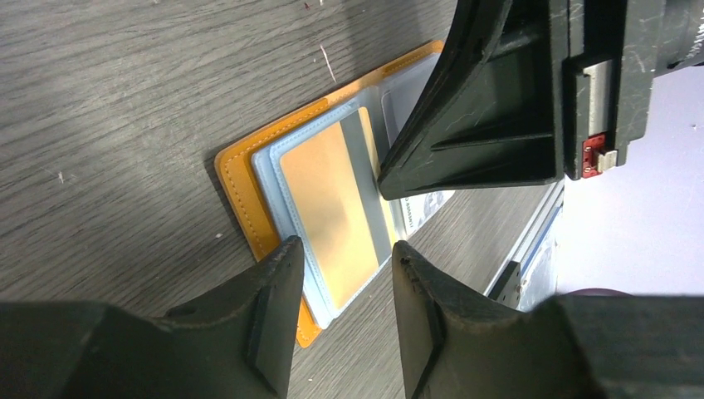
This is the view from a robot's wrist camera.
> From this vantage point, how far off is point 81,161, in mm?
The camera is 97 mm from point 81,161.
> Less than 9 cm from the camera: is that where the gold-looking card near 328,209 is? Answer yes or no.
no
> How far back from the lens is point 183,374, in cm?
Depth: 5 cm.
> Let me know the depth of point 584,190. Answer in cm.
54 cm, roughly.
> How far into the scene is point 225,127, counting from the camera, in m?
0.13 m from the camera.
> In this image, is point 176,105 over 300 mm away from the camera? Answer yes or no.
no
